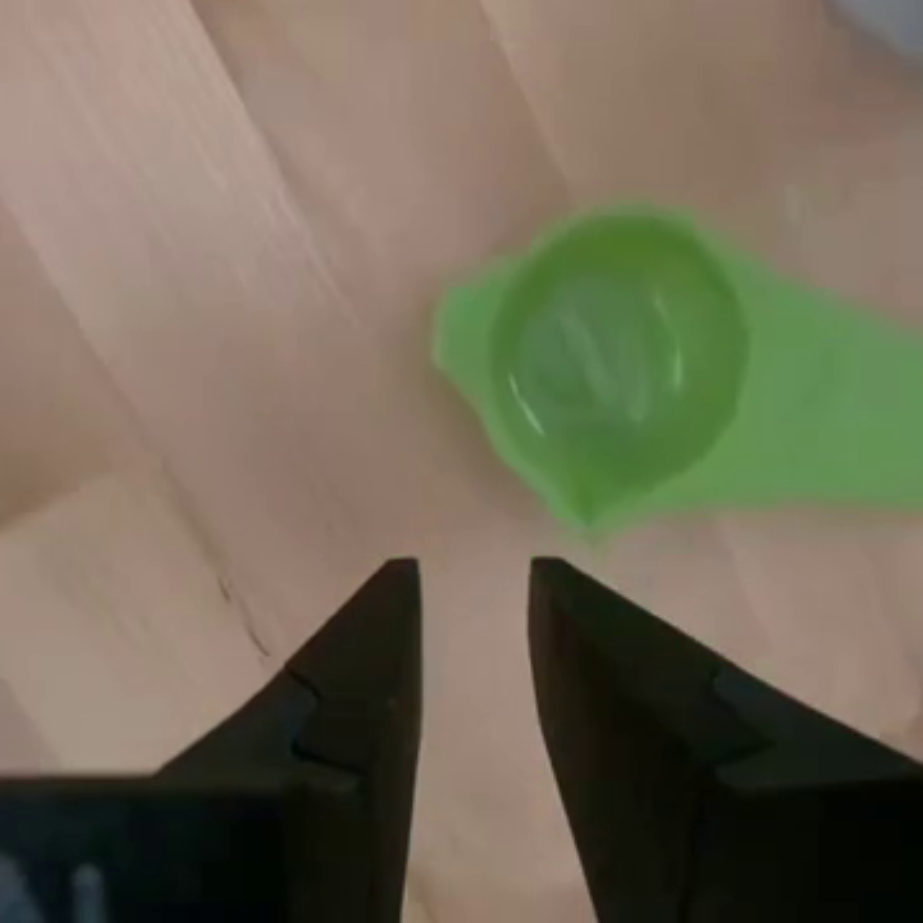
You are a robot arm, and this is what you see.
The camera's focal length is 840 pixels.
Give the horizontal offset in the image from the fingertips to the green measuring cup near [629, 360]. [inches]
right by 1.2 in
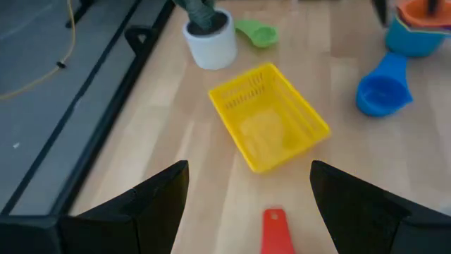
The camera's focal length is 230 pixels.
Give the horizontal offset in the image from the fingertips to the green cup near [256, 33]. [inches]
right by 1.9 in
